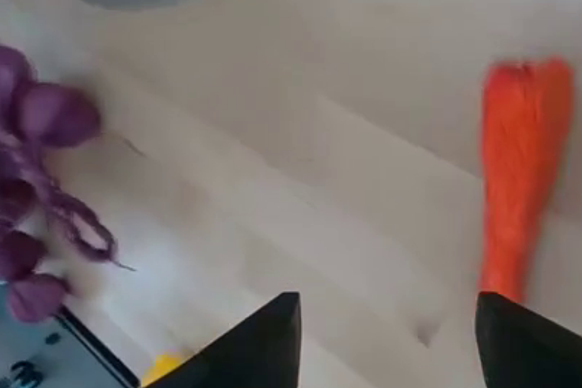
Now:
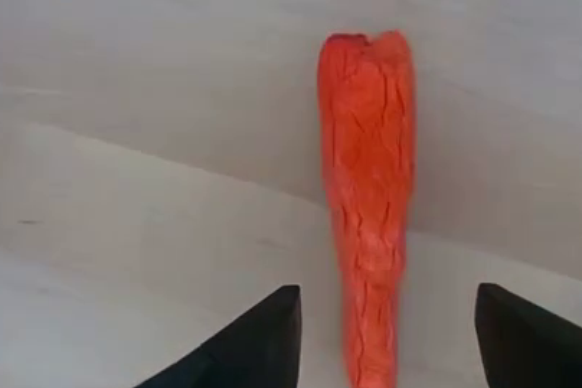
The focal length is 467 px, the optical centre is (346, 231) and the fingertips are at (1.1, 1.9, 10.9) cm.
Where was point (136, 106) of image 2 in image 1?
[379, 93]
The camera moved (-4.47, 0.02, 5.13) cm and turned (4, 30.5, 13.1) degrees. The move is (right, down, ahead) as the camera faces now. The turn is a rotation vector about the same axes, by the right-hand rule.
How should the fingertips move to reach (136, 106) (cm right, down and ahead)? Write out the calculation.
In image 1: (379, 93)
Lens distortion: small
Without the rotation = (379, 93) rotated by (-4, -30.5, -13.1) degrees = (83, 139)
Disparity in x = 83 - 136 = -53 px
Pixels from centre = 83 - 346 = -263 px
Depth = (focal length × move right - pixels from centre × move ahead) / disparity = (467 × (-4.47) - (-263) × 5.13) / (-53) = (-2087.49 - (-1349.19)) / (-53) = -738.3 / (-53) = 13.9 cm
Right of the camera = (x - centre x) × depth / focal length = (136 - 346) × 13.9 / 467 = -6.3 cm
Down from the camera = (y - centre y) × depth / focal length = (106 - 231) × 13.9 / 467 = -3.7 cm
From the fingertips = (right, down, depth) - fingertips = (-6.3, -3.7, 13.9) - (1.1, 1.9, 10.9) = (-7.4, -5.6, 3.0) cm
Would closing now pinch that exact spot? no
